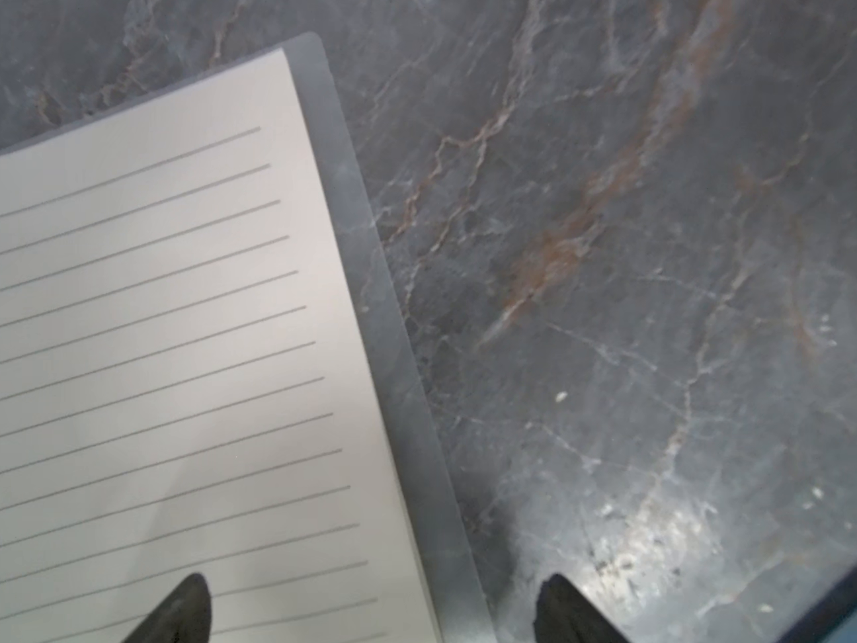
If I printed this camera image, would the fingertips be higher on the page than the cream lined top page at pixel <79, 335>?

no

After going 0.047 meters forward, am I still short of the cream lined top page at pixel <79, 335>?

no

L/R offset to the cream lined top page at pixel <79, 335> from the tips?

left 0.074 meters

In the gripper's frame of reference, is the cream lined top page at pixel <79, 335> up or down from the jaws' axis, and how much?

up 0.039 meters

